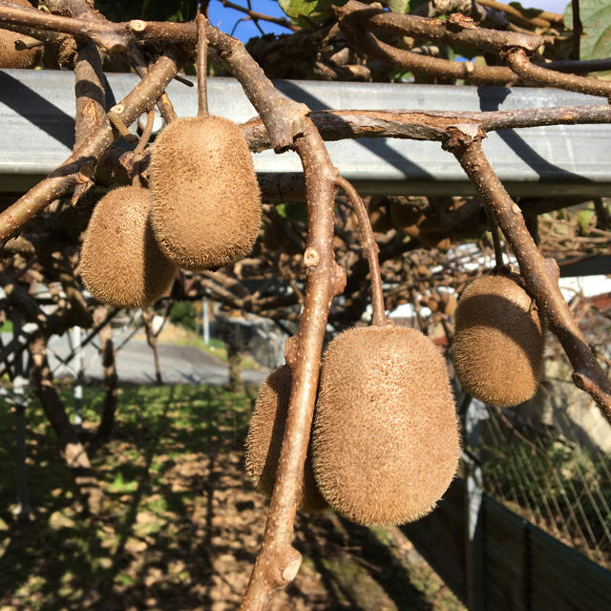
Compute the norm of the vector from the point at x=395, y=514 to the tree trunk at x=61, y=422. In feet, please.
10.8 feet.
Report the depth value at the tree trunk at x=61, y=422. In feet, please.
15.7 feet.
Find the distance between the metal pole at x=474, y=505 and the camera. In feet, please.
12.1 feet.
